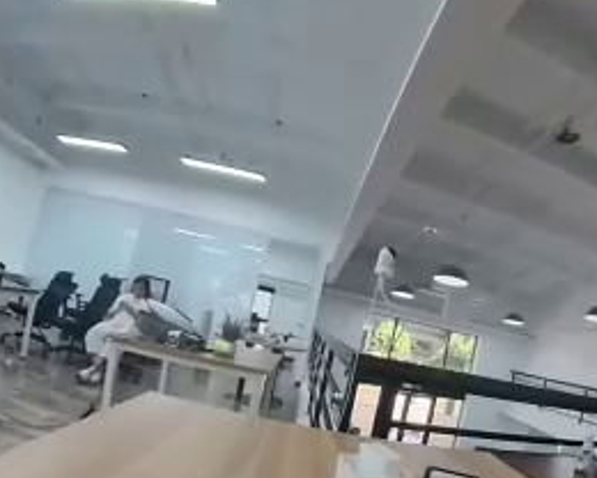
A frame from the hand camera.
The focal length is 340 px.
Which is at a greater distance from the camera, the spot at pixel <579, 263> or the spot at pixel <549, 168>?
the spot at pixel <579, 263>
What's the camera's distance to the spot at pixel <460, 412> in feet?
approximately 19.3 feet
Compute the depth of the spot at pixel <370, 70> in camera coordinates. I need it in feet.
approximately 11.6 feet
Quick one: depth of the spot at pixel <132, 141> in feet?
approximately 20.5 feet
Farther one, the spot at pixel <389, 10> or the spot at pixel <132, 375>?
the spot at pixel <132, 375>
